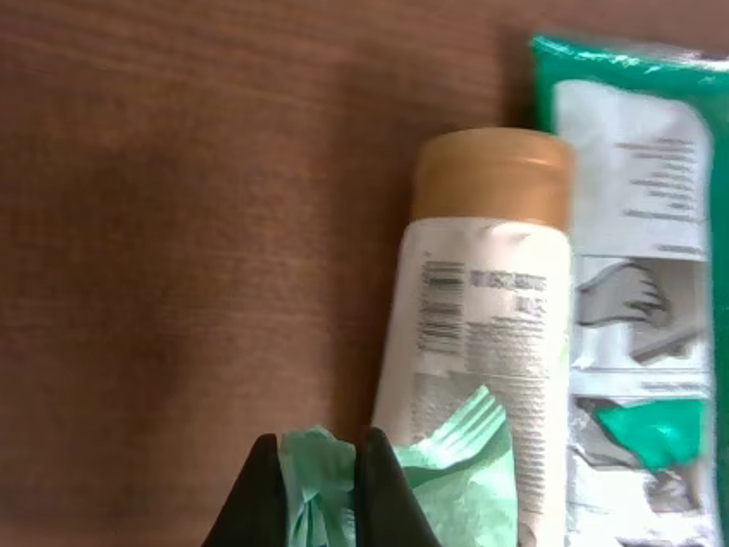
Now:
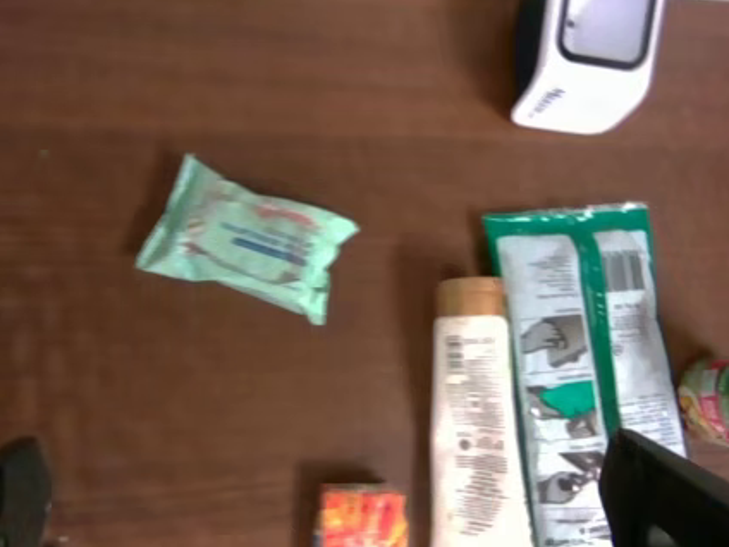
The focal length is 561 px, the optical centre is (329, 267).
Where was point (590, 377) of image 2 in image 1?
[702, 391]
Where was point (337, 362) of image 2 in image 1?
[176, 291]
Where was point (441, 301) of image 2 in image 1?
[425, 186]
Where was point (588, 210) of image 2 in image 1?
out of view
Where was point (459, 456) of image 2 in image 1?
hidden
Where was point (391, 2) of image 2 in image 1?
out of view
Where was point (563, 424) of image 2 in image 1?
[640, 482]
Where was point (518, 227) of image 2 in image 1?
[599, 70]
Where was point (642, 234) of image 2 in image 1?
out of view
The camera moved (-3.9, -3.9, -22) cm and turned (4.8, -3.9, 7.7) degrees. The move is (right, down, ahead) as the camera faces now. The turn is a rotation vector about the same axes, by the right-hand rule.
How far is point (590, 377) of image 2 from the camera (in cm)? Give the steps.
In image 1: (702, 391)
Lens distortion: small
With the camera's turn undone = (702, 391) rotated by (-4.8, 3.9, -7.7) degrees = (786, 391)
Disparity in x = 786 - 590 = 196 px
Pixels from centre = 786 - 329 = 457 px
Depth = (focal length * move right - pixels from centre * move ahead) / disparity = (561 * (-3.9) - 457 * (-22)) / 196 = (-2187.9 - (-10054)) / 196 = 7866.1 / 196 = 40.1 cm
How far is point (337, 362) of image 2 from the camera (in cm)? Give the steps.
In image 1: (176, 291)
Lens distortion: small
With the camera's turn undone = (176, 291) rotated by (-4.8, 3.9, -7.7) degrees = (223, 355)
Disparity in x = 223 - 337 = -114 px
Pixels from centre = 223 - 329 = -106 px
Depth = (focal length * move right - pixels from centre * move ahead) / disparity = (561 * (-3.9) - (-106) * (-22)) / (-114) = (-2187.9 - 2332) / (-114) = -4519.9 / (-114) = 39.6 cm
